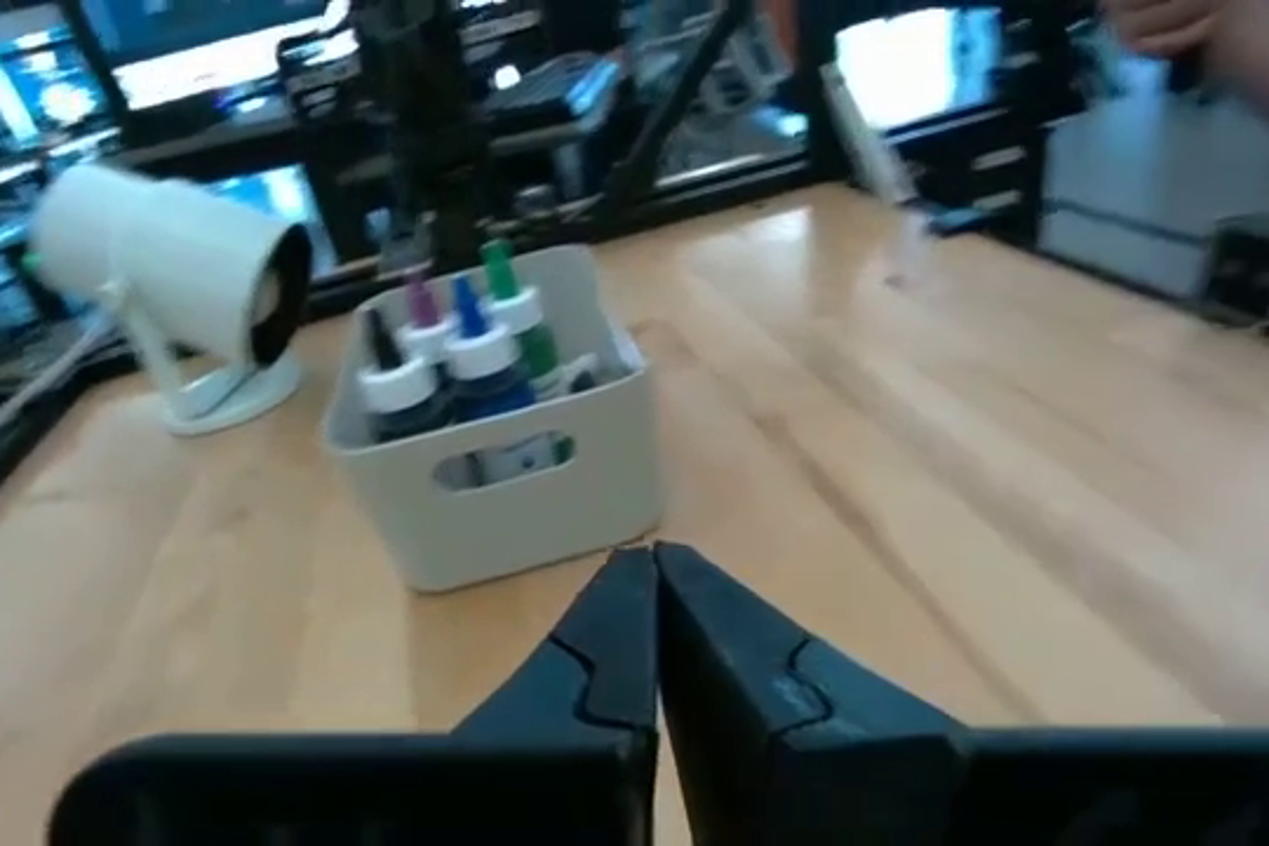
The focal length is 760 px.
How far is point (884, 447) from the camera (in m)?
0.37
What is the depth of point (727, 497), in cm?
36.2
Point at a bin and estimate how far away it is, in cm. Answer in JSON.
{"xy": [525, 482], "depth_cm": 31.3}
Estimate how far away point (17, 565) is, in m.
0.45
